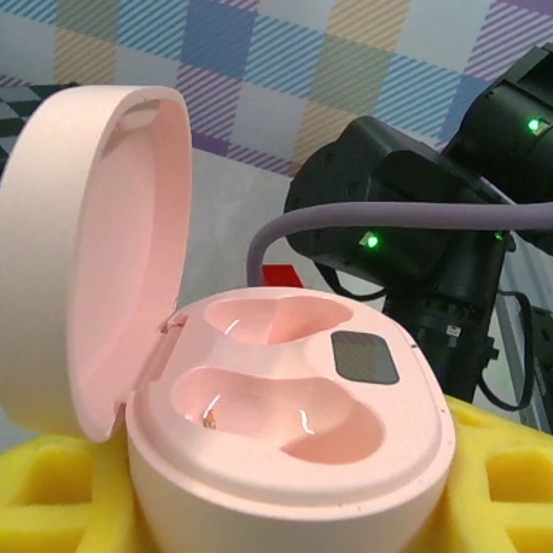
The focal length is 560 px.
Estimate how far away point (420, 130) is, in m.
0.717
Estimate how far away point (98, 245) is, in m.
0.085
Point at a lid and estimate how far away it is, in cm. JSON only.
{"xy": [64, 248], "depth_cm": 6.0}
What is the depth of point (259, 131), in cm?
75.7
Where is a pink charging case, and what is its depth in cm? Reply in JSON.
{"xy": [286, 417], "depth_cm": 7.4}
